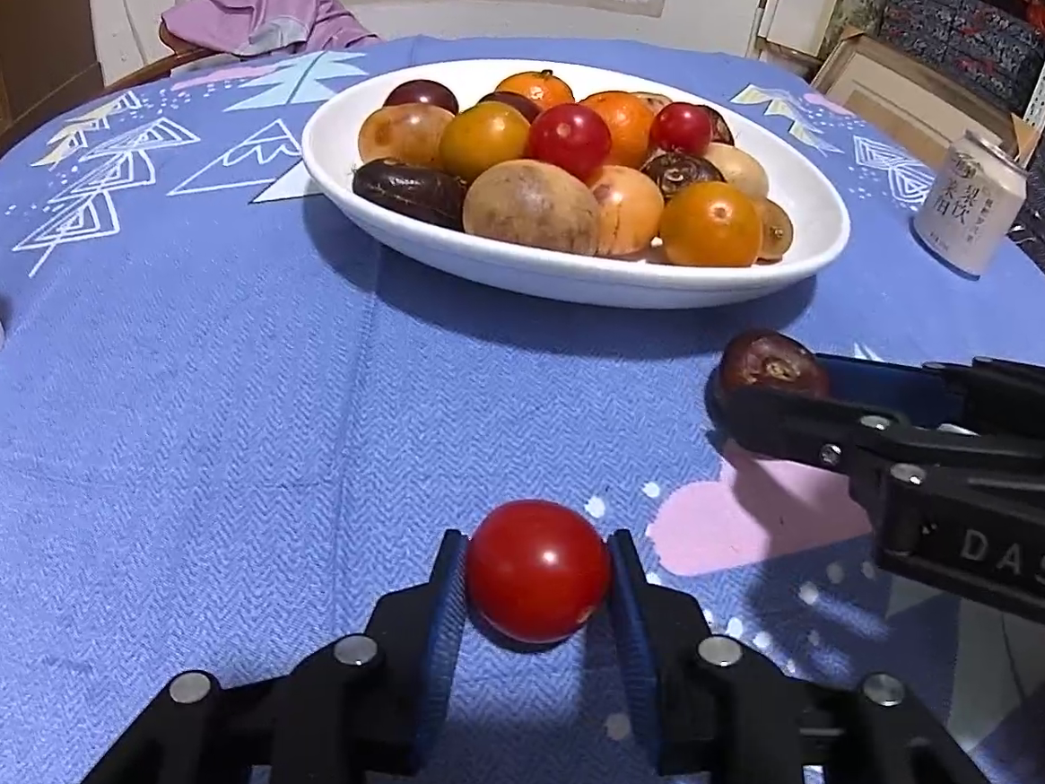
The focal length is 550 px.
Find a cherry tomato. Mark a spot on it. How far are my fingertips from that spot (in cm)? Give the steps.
Where the fingertips would meet: pixel (534, 555), depth ≈ 13.1 cm
Cherry tomato: pixel (535, 570), depth ≈ 10.3 cm
Forward = object depth - fingertip depth = 10.3 - 13.1 = -2.8 cm
Right of the fingertips ≈ 0.0 cm
Down from the fingertips ≈ -0.4 cm
Total distance = sqrt(forward^2 + right^2 + down^2) = sqrt((-2.8)^2 + 0.0^2 + (-0.4)^2) = 2.8 cm
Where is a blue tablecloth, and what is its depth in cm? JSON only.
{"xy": [186, 465], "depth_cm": 13.6}
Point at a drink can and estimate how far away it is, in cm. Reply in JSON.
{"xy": [969, 202], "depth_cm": 25.4}
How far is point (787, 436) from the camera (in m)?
0.132
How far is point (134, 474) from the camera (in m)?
0.130
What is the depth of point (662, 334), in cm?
19.3
